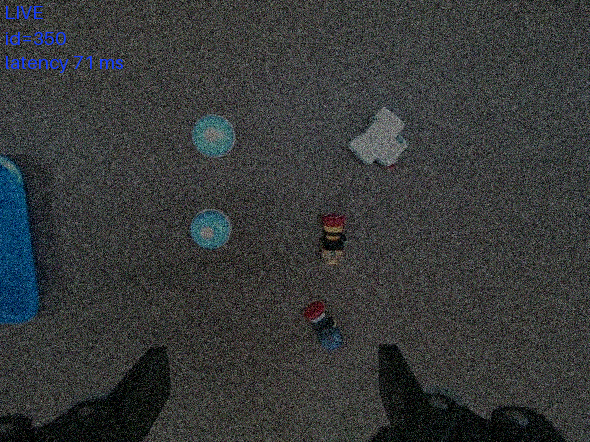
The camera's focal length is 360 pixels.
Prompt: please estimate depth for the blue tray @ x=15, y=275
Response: about 57.5 cm

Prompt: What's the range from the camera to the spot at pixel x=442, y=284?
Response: about 59.6 cm

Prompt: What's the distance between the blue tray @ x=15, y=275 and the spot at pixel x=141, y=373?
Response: about 60.6 cm

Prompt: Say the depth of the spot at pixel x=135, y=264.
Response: about 57.8 cm

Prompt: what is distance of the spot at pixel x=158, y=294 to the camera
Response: about 58.9 cm

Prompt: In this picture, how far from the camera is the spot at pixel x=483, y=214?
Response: about 57.5 cm

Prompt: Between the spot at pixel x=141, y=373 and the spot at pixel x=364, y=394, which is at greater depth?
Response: the spot at pixel x=364, y=394

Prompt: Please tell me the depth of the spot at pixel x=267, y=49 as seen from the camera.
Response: about 52.2 cm

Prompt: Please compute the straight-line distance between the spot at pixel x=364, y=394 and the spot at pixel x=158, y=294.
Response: about 40.0 cm

